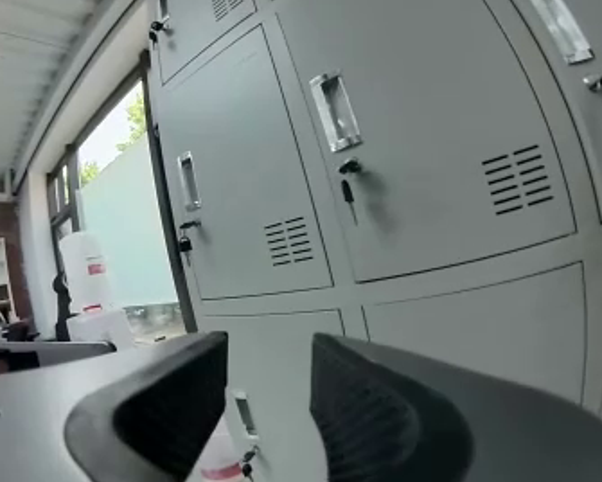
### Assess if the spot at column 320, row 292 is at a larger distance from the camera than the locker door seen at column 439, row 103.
Yes.

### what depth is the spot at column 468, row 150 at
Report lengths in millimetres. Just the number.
267

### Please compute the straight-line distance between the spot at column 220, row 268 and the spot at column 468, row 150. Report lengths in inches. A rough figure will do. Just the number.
15

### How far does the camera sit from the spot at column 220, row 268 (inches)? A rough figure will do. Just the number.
18

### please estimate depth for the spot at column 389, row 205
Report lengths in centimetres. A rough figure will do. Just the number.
31

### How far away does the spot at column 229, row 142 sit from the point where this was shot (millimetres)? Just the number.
405

